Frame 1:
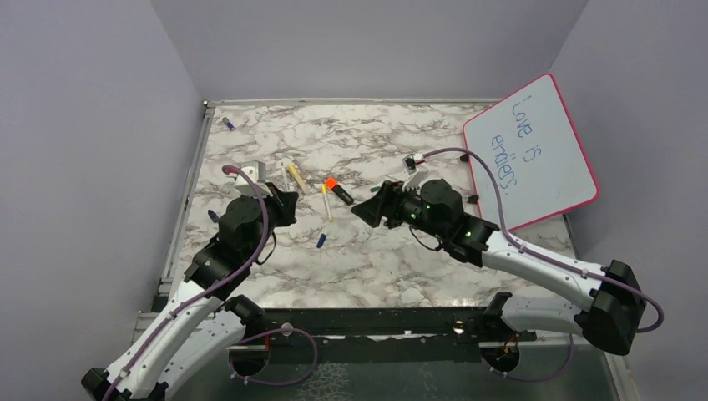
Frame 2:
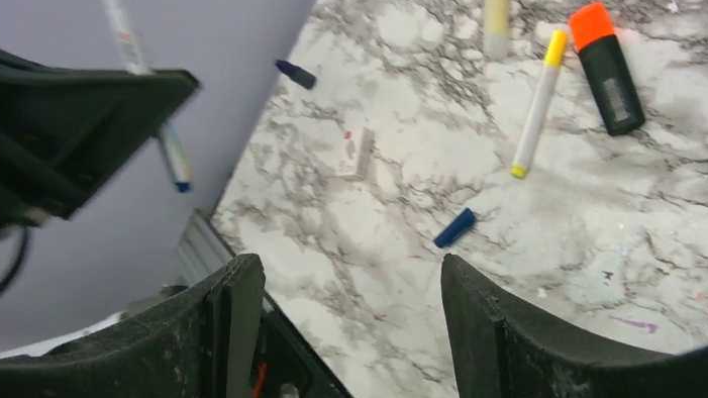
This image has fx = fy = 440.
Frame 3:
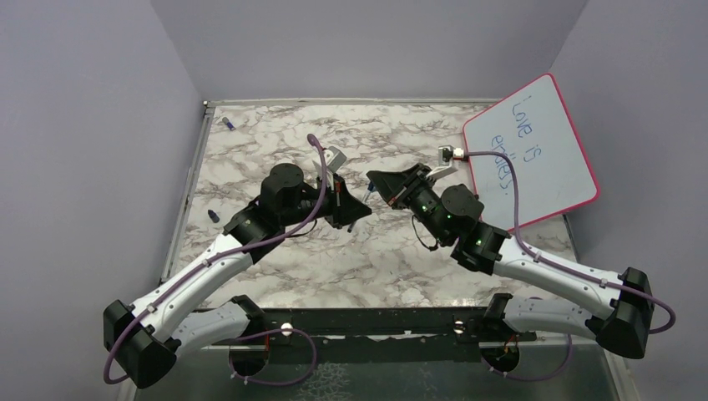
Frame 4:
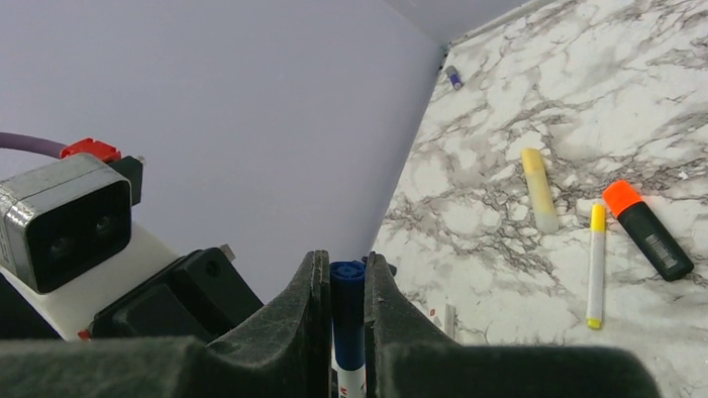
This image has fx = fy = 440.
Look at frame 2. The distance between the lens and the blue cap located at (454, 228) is 37 centimeters.
